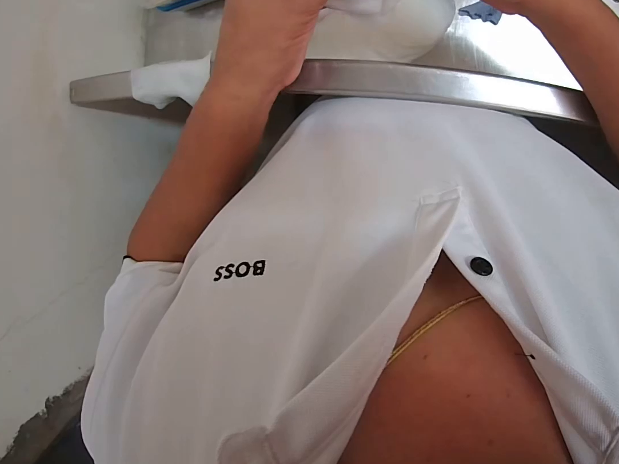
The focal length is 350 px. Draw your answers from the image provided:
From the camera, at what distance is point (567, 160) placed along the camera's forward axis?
19.1 cm

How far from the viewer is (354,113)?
26.0 centimetres

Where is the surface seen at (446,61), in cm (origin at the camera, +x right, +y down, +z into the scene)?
(16.1, -20.4, 36.2)

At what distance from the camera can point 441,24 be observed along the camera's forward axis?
0.346 m

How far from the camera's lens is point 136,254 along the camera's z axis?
0.298m

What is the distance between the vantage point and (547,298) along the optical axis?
0.126 m

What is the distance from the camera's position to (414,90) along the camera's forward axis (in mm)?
267

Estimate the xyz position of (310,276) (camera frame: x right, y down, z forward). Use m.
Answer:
(0.000, 0.021, 0.164)

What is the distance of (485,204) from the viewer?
0.165 metres

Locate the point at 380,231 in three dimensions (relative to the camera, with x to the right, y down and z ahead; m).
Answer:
(0.035, 0.000, 0.172)

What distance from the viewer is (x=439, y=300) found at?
15.4cm

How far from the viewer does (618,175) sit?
0.218 m

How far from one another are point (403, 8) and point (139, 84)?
0.315m
